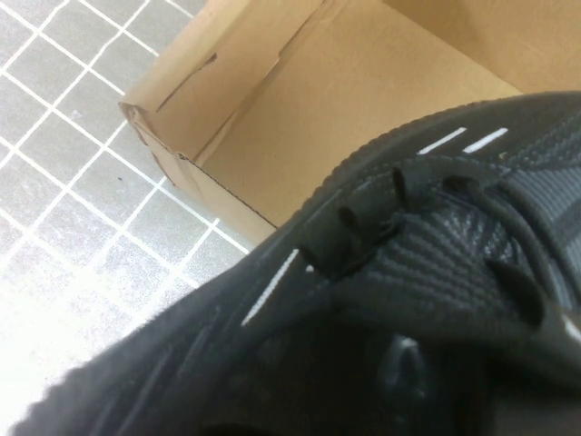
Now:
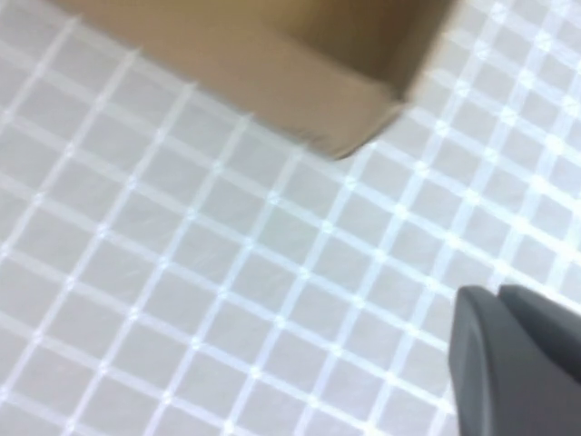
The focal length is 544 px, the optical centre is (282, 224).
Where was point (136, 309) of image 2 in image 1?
out of view
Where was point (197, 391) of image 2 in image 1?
out of view
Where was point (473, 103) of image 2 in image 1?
out of view
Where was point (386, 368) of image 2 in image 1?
out of view
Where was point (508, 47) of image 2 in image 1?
out of view
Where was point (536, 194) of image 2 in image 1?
out of view
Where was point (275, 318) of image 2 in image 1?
out of view
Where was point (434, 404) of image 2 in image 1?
out of view
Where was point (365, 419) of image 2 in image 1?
out of view
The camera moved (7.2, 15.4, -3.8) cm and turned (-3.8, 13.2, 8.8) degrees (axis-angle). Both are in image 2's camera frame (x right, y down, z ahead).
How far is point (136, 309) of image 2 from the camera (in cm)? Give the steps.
Same point in image 1: out of view, so can't triangulate
Depth by eye ≈ 38.1 cm
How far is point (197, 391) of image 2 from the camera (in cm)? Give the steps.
Same point in image 1: out of view, so can't triangulate
Depth by eye ≈ 38.1 cm
